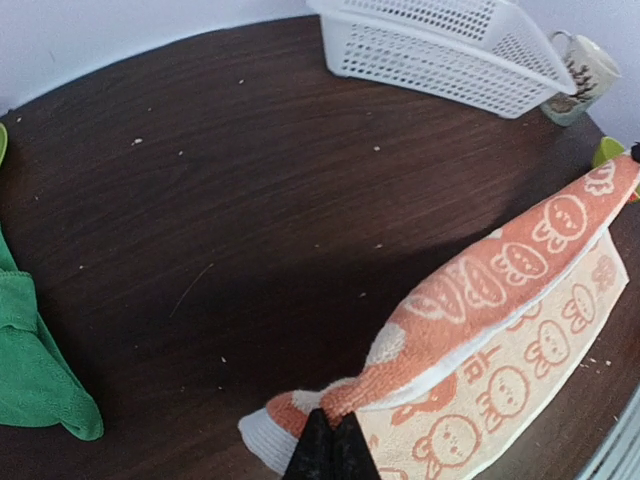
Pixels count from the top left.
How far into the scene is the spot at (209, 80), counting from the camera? The depth is 0.347m.
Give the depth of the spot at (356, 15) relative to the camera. 0.272m or so.
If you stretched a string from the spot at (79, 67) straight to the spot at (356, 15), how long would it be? Roughly 0.386m.
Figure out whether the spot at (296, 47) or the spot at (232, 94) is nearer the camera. The spot at (232, 94) is nearer.
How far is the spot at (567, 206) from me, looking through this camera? Somewhere near 0.201m.
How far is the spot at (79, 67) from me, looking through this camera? 0.337m.
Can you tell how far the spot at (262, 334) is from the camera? It's 0.247m away.
